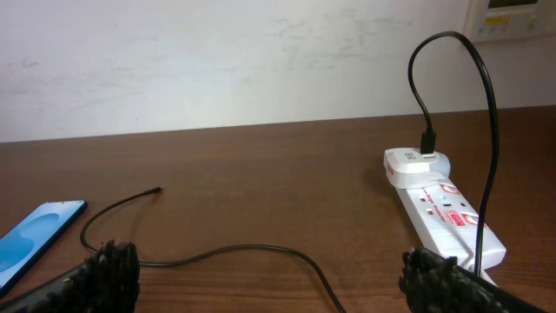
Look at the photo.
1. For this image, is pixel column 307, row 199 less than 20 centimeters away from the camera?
no
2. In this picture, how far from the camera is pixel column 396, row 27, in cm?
52.3 centimeters
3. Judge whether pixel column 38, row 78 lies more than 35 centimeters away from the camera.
yes
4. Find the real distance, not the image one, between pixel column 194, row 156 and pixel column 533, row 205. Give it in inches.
19.8 inches
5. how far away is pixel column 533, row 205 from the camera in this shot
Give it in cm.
33.8 centimeters
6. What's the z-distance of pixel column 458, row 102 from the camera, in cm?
58.9 centimeters
